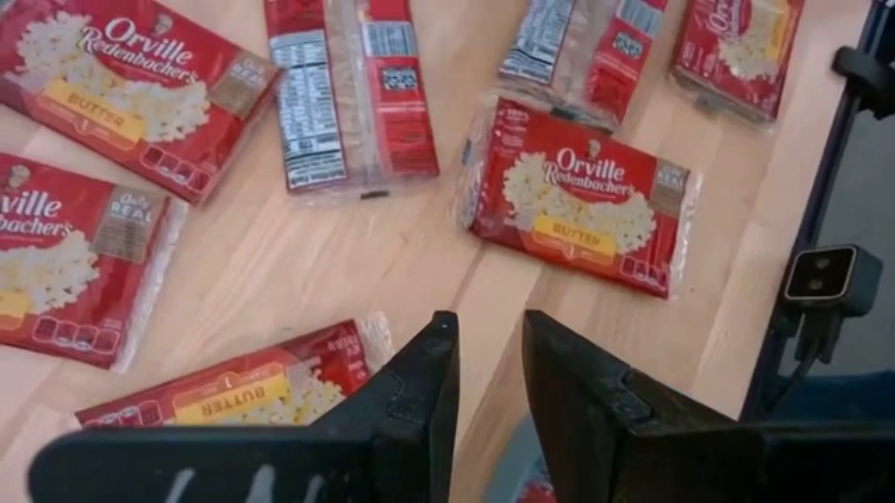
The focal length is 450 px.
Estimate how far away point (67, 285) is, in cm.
25.6
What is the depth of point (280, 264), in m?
0.291
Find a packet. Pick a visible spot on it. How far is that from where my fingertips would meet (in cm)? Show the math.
Where the fingertips would meet: at (492, 335), depth ≈ 11.0 cm
Packet: at (88, 229), depth ≈ 26.2 cm
Forward = object depth − fingertip depth = 26.2 − 11.0 = 15.2 cm
Right of the fingertips ≈ -22.2 cm
Down from the fingertips ≈ -3.4 cm
Straight-line distance = √(forward² + right² + down²) = √(15.2² + (-22.2)² + (-3.4)²) = 27.1 cm
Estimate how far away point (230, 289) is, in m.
0.283
